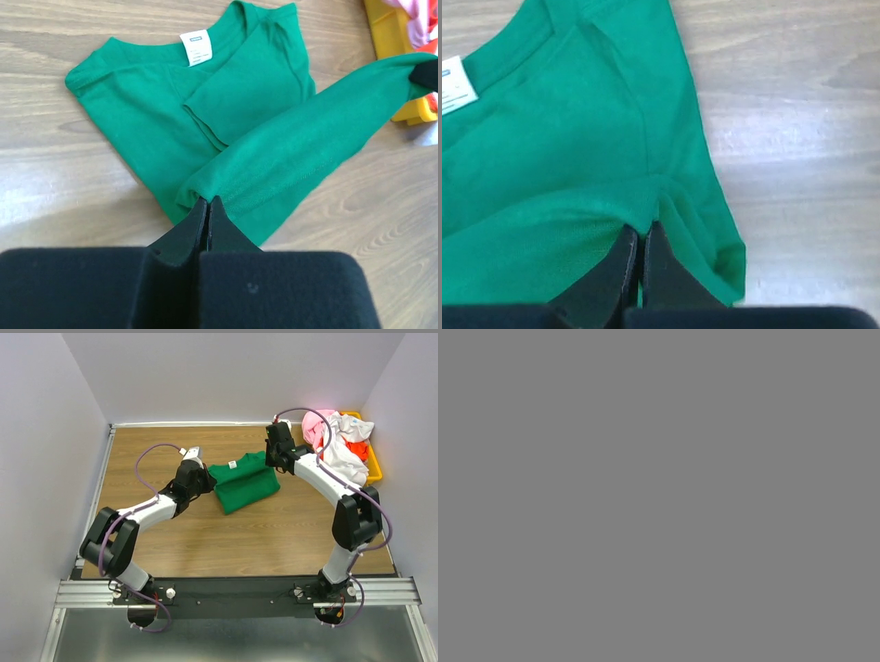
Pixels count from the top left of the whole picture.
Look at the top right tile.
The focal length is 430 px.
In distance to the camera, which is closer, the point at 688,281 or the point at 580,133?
the point at 688,281

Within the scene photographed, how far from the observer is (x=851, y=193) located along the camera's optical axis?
0.278m

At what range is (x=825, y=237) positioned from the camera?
280mm

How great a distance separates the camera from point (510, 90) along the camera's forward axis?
0.917ft

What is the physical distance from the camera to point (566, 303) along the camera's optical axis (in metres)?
0.080

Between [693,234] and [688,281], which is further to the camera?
[693,234]

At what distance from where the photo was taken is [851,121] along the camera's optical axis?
277 mm

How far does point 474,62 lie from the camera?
0.280 metres

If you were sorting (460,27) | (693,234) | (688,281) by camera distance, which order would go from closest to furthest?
1. (688,281)
2. (693,234)
3. (460,27)

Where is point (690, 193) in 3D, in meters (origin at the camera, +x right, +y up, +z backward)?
(0.019, -0.019, -0.273)

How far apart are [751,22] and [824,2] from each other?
0.048 meters

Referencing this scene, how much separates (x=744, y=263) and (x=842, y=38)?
159 millimetres

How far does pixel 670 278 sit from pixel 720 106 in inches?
7.87

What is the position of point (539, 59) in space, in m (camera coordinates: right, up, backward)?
(-0.079, 0.068, -0.278)

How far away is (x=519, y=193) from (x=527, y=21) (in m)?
0.114

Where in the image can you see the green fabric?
(561,118)

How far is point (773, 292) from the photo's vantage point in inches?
11.10

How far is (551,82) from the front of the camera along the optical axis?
278mm
